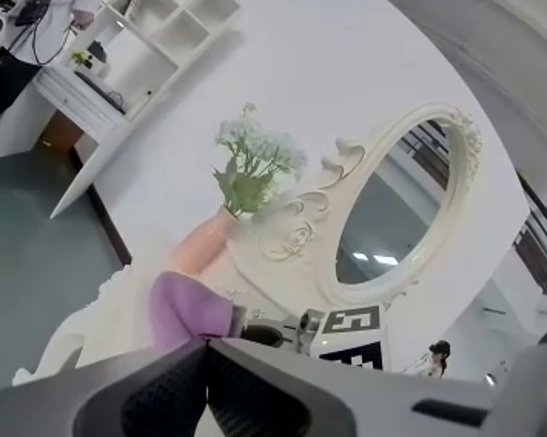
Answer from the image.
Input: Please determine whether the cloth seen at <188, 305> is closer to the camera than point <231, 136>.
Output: yes
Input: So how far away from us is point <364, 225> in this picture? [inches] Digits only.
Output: 134.0
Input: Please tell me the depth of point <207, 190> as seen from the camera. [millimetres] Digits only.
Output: 1421
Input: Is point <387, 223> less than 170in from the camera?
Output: yes
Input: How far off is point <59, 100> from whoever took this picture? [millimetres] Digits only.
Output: 821
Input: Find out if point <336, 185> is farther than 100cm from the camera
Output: no
